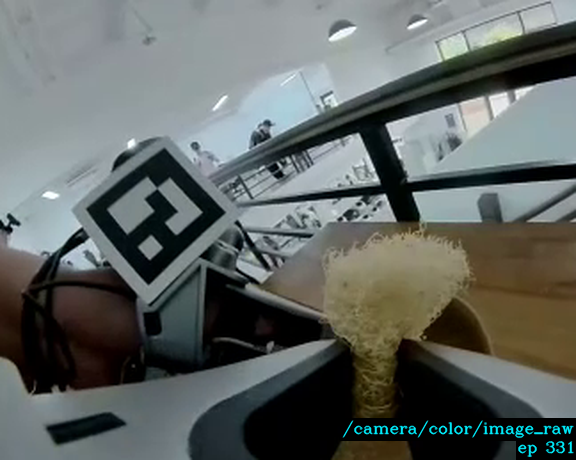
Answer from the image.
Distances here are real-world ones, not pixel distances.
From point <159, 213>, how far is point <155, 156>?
32 mm
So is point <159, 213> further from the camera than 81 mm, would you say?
yes
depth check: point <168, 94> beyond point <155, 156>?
yes
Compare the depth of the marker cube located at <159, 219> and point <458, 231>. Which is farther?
point <458, 231>
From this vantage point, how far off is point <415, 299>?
89 mm
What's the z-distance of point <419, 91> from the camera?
412 mm
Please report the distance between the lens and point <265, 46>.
4474 mm
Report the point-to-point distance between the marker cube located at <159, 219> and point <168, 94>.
5230 mm
